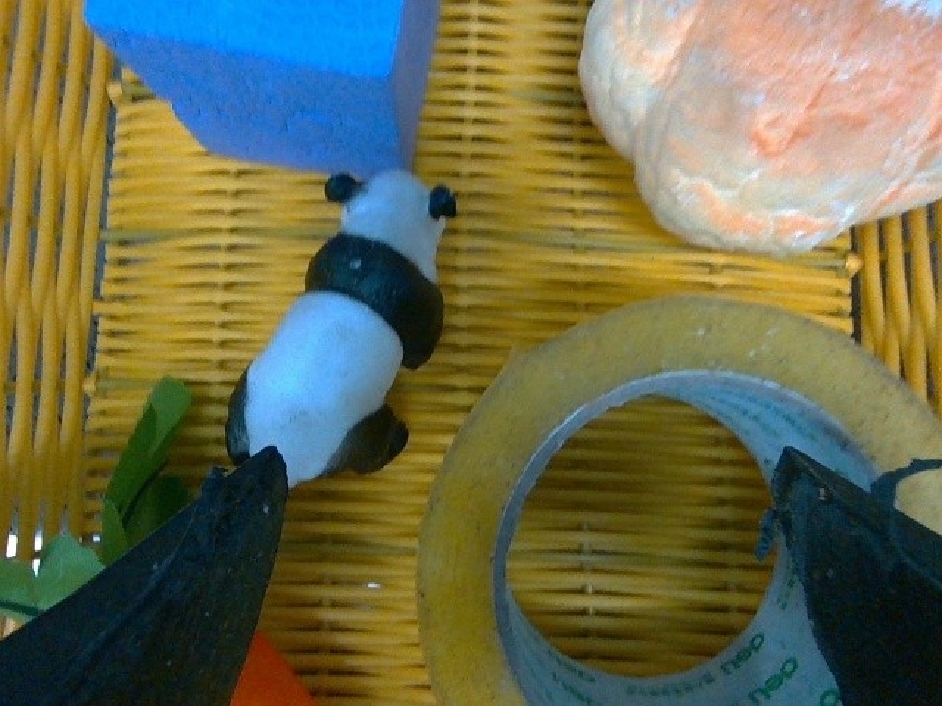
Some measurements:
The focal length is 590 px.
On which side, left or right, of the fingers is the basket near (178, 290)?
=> left
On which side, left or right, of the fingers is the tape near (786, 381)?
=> right
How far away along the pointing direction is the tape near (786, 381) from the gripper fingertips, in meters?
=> 0.017 meters
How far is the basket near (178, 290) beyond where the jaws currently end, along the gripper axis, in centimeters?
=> 7.7 centimeters
